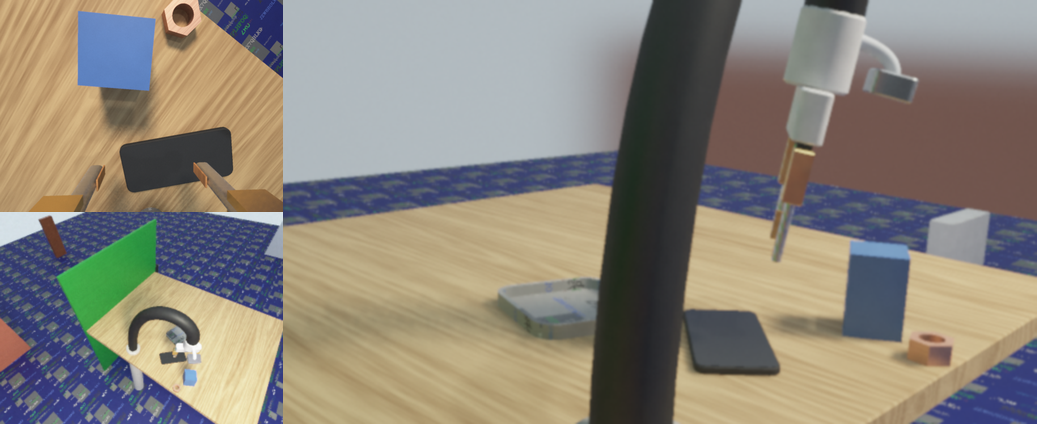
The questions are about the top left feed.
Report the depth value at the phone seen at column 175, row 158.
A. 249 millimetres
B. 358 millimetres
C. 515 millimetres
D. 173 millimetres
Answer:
A
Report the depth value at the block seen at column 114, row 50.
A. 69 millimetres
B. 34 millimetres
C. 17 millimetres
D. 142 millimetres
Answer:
D
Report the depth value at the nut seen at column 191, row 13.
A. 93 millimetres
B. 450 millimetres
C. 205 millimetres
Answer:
C
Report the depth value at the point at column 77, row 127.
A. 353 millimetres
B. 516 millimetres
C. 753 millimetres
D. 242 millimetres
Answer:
D
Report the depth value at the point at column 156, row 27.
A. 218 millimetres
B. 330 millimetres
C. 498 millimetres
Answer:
A
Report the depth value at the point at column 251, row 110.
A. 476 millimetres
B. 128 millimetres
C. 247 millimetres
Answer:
C
